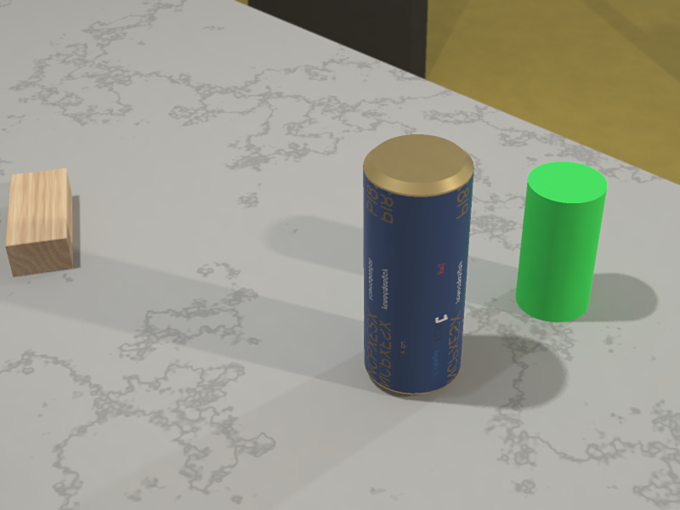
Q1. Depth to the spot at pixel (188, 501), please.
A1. 20 inches

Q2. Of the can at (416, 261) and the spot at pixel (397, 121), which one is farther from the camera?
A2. The spot at pixel (397, 121)

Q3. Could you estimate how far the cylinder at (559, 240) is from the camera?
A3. 22 inches

